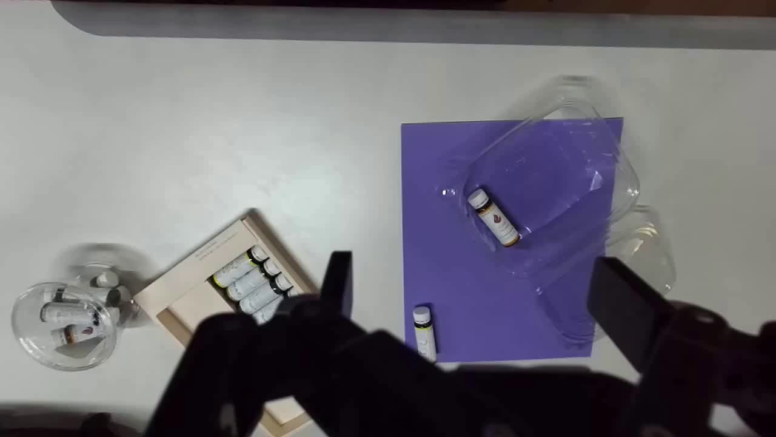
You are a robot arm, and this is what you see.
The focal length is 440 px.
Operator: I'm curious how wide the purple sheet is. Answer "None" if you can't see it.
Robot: About 25.9 cm
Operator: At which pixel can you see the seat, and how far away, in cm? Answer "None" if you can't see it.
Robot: None
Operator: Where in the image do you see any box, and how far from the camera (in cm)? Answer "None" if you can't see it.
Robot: <209, 255>, 54.0 cm
